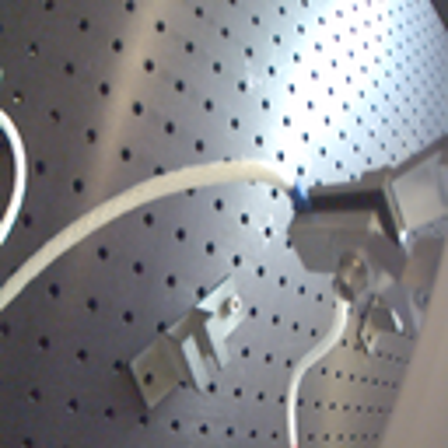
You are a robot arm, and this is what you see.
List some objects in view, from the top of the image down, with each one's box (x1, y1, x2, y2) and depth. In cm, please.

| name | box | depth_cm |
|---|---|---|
| metal bracket | [130, 276, 245, 410] | 21.8 |
| metal bracket | [360, 298, 402, 354] | 37.0 |

